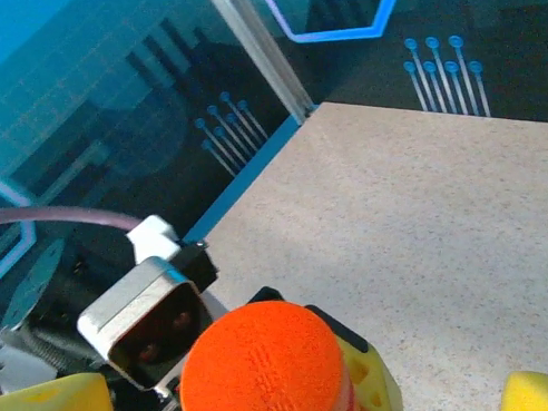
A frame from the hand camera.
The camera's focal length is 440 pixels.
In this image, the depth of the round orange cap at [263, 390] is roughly 11.9 centimetres.
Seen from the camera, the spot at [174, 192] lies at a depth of 86.0 centimetres.
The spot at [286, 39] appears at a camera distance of 83.6 centimetres.
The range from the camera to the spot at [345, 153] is 75.6 centimetres.
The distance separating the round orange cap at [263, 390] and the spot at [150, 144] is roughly 74.5 centimetres.
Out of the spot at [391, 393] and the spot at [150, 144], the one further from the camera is the spot at [150, 144].
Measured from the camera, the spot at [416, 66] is 65.4 centimetres away.
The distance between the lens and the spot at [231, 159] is 91.7 centimetres.
